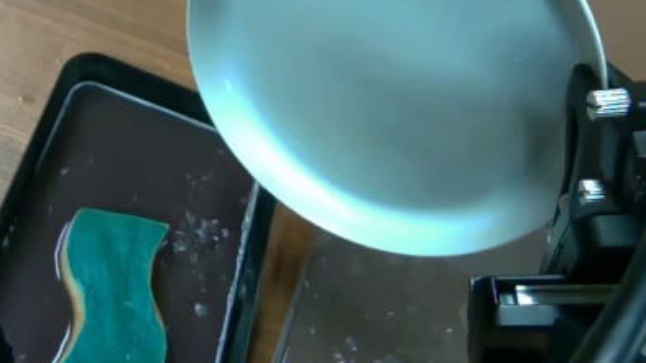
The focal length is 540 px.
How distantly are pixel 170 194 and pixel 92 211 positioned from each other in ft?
0.218

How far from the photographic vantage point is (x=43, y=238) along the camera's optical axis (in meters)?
0.368

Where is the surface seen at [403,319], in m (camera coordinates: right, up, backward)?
(0.071, -0.124, -0.494)

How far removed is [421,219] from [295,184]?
0.070 metres

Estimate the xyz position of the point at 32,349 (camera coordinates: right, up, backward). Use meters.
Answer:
(-0.194, -0.112, -0.344)

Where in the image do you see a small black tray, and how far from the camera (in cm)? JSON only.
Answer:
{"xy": [22, 189], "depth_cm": 36.2}

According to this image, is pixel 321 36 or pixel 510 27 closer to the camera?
pixel 510 27

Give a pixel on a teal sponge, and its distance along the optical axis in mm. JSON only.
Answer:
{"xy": [115, 296], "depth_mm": 357}

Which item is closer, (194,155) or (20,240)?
(20,240)

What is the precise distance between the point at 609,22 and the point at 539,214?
1.796 feet

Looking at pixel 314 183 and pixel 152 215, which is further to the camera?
pixel 152 215

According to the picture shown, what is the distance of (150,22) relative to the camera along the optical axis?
0.470 metres

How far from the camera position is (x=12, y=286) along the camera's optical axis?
350 millimetres

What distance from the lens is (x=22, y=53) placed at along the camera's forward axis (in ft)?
1.331

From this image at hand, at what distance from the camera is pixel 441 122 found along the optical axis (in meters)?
0.243

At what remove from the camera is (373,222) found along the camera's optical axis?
28.5 centimetres

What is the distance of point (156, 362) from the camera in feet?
1.184

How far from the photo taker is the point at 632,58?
0.717m
